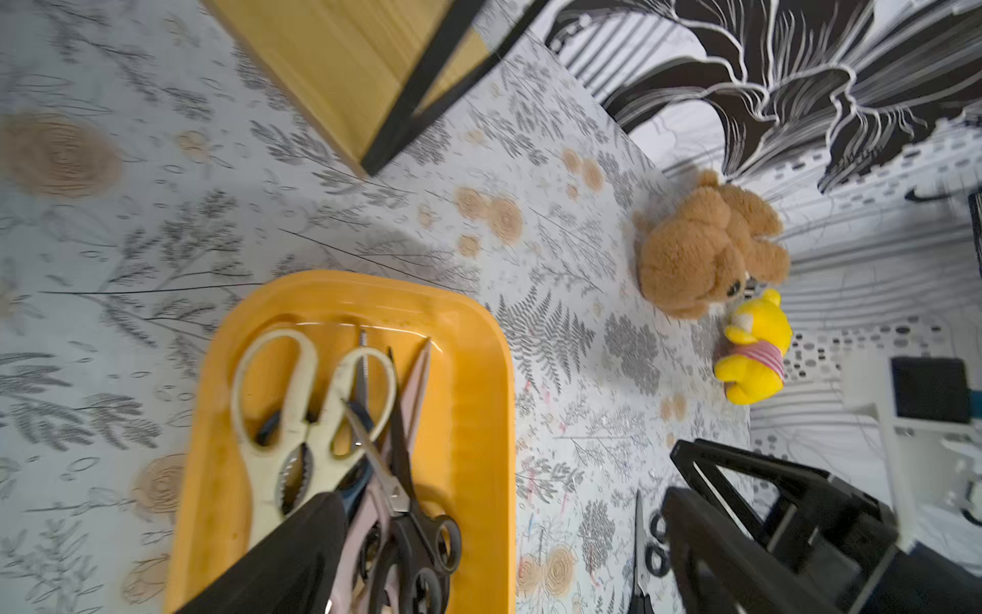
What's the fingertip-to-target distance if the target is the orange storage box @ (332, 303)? Approx. 158 millimetres
